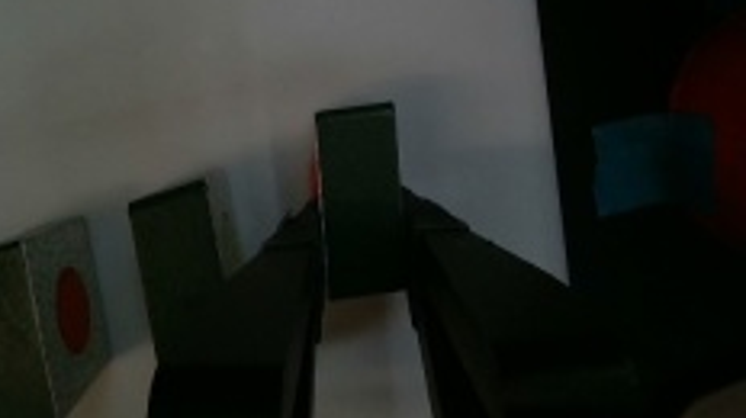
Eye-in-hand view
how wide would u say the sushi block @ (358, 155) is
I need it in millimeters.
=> 20 mm
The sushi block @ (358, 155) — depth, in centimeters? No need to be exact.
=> 12 cm
